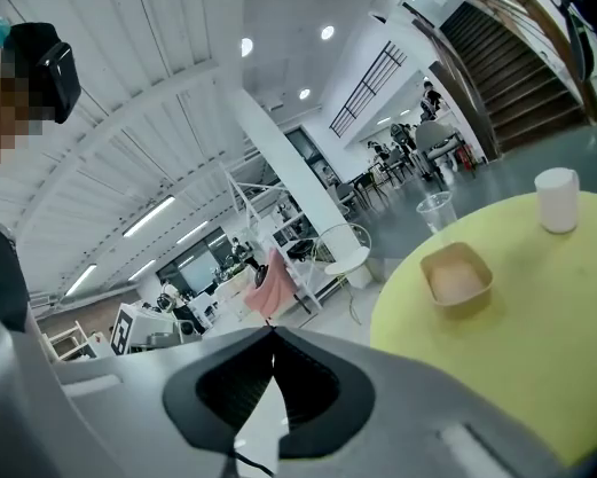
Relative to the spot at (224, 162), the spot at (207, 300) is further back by 3.4 feet.
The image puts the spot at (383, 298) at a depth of 1.3 feet.
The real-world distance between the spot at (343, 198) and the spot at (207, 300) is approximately 13.8 feet.
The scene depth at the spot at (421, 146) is 5.5 feet.
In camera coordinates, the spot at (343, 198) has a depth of 12.3 feet.
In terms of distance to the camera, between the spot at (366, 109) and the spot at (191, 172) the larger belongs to the spot at (366, 109).
